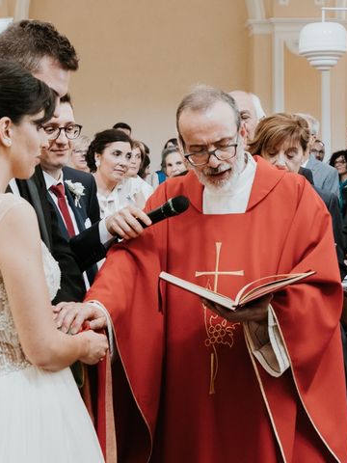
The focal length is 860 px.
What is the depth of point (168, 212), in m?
2.784
